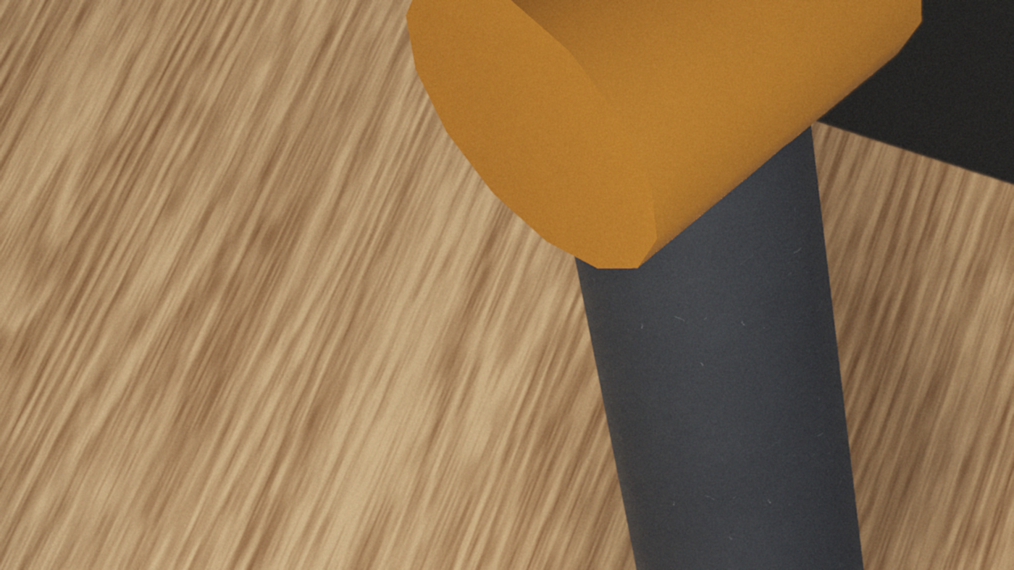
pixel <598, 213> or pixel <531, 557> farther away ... pixel <531, 557>
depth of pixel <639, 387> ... 0.957 m
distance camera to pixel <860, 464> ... 1.357 m
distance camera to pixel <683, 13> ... 0.844 m
